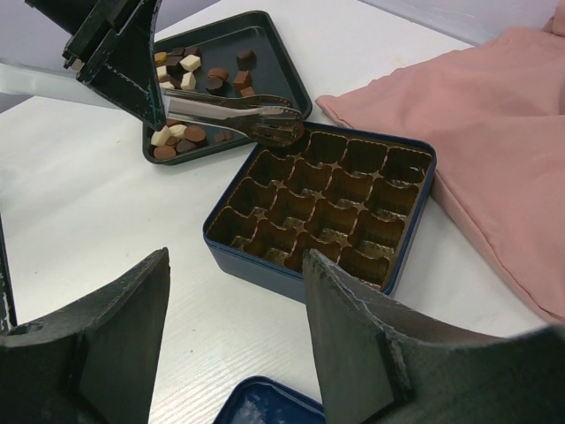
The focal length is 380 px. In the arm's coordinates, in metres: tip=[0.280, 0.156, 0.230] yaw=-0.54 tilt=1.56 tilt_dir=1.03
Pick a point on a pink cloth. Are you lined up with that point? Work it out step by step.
Pink cloth: at (507, 102)
Where the gripper would land if it went straight down: (292, 393)
Gap right in the image ~ 0.257 m
Gap up in the image ~ 0.265 m
Image right, in the arm's axes = (cos(yaw), sin(yaw)) = (cos(-0.54), sin(-0.54)) = (0.858, -0.514)
Image up, in the arm's axes = (-sin(yaw), cos(yaw)) = (0.514, 0.858)
Move = gap right * image right + gap up * image up = 0.257 * (0.858, -0.514) + 0.265 * (0.514, 0.858) = (0.357, 0.095) m
New position = tip + move = (0.280, 0.156) + (0.357, 0.095) = (0.637, 0.251) m
Distance to move = sqrt(0.357**2 + 0.095**2) = 0.369 m
Lined up (within 0.02 m)? 0.369 >= 0.02, so no
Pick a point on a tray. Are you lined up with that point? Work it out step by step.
Tray: at (327, 194)
Where the gripper would land if it went straight down: (292, 393)
Gap right in the image ~ 0.055 m
Gap up in the image ~ 0.181 m
Image right, in the arm's axes = (cos(yaw), sin(yaw)) = (cos(-0.54), sin(-0.54)) = (0.858, -0.514)
Image up, in the arm's axes = (-sin(yaw), cos(yaw)) = (0.514, 0.858)
Move = gap right * image right + gap up * image up = 0.055 * (0.858, -0.514) + 0.181 * (0.514, 0.858) = (0.140, 0.127) m
New position = tip + move = (0.280, 0.156) + (0.140, 0.127) = (0.420, 0.283) m
Distance to move = sqrt(0.140**2 + 0.127**2) = 0.189 m
Lined up (within 0.02 m)? 0.189 >= 0.02, so no
